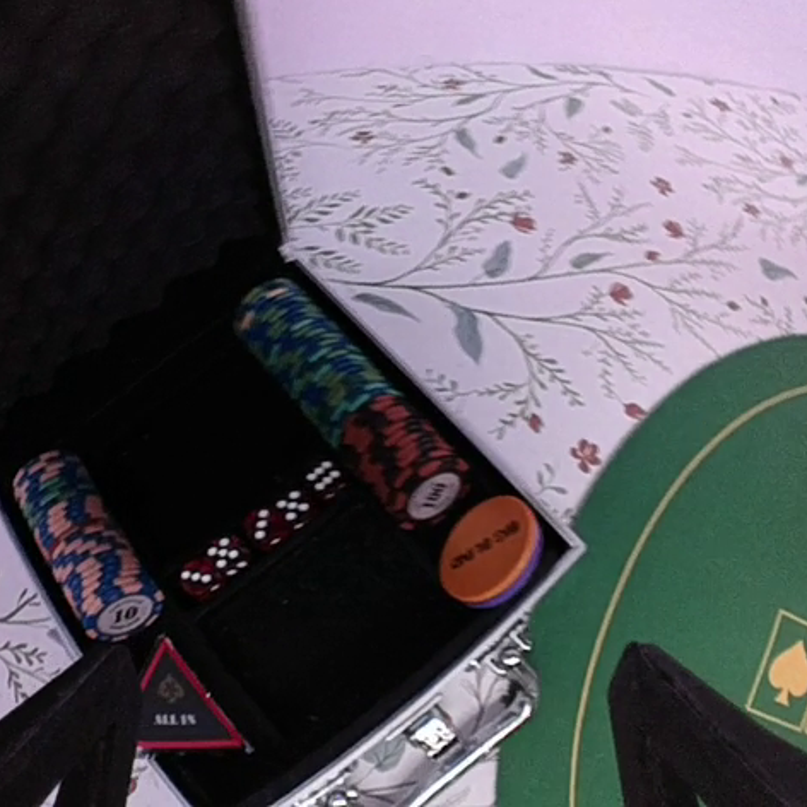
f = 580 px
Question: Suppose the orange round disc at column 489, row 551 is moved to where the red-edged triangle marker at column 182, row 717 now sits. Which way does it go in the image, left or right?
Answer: Left

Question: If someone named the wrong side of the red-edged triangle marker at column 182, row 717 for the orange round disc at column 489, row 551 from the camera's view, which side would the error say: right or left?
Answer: Left

